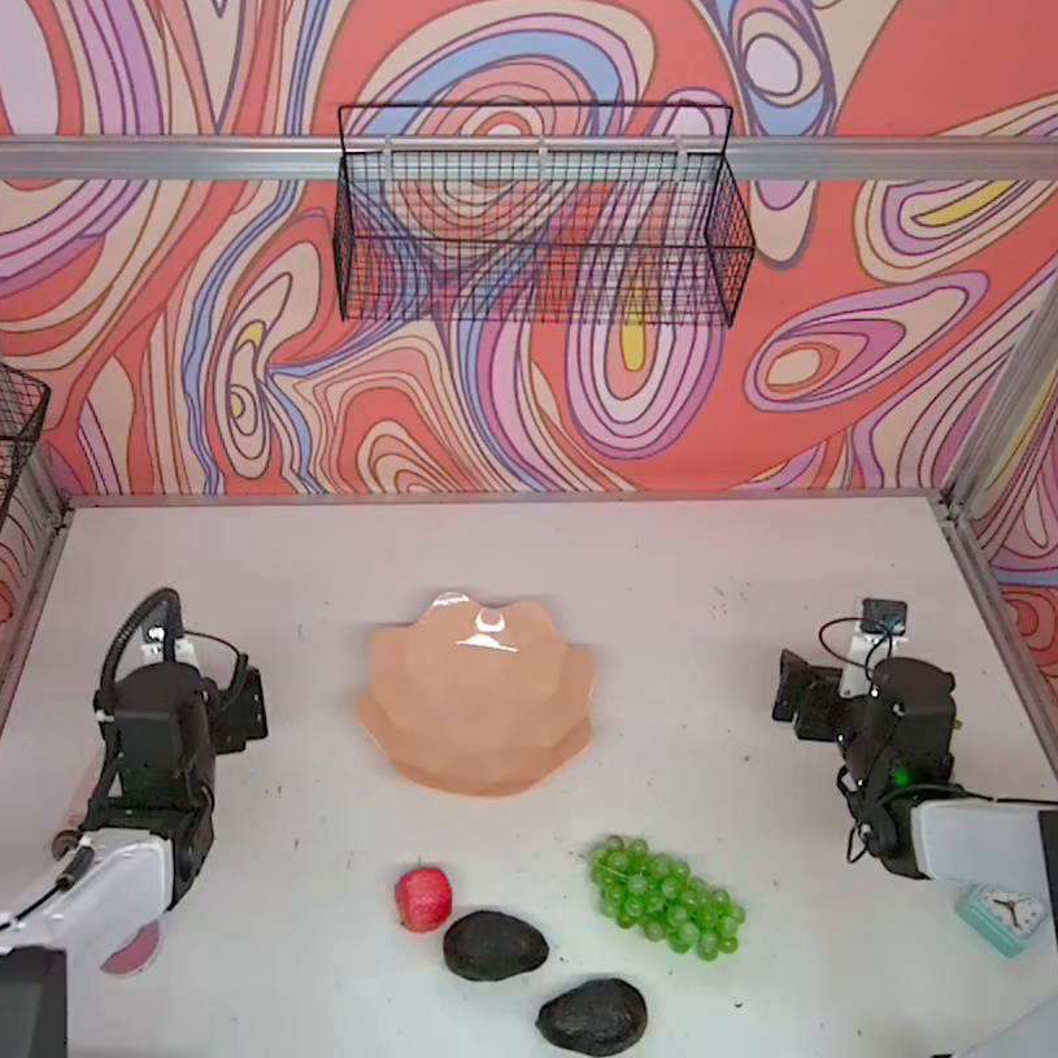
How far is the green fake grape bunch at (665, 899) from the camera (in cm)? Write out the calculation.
Physical span ≈ 14.9 cm
Opposite edges: (588, 860), (742, 938)
Apparent span = √((742 − 588)² + (938 − 860)²) = 173 px
Focal length ≈ 950 px
Distance from the camera = focal length × physical span ÷ apparent span = 950 × 14.9 ÷ 173 = 81.8 cm
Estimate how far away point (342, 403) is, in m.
1.171
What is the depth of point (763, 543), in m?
1.209
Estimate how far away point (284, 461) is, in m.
1.231
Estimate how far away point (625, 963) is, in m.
0.866
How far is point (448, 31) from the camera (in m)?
0.864
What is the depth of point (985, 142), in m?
0.945
